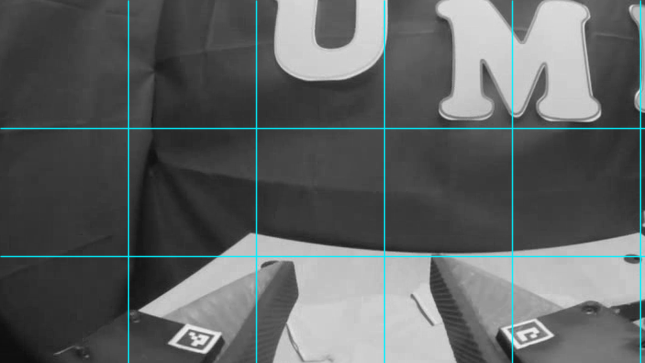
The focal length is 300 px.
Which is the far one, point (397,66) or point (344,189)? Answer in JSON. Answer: {"value": "point (344,189)"}
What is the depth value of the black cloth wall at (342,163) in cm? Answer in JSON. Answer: {"value_cm": 70.8}
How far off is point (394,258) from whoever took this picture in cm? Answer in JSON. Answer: {"value_cm": 68.0}
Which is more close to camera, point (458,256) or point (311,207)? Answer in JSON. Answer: {"value": "point (458,256)"}
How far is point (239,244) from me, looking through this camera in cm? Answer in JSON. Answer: {"value_cm": 75.9}
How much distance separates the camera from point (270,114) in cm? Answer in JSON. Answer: {"value_cm": 75.9}
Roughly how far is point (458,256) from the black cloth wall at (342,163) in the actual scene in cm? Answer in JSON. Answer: {"value_cm": 39.0}
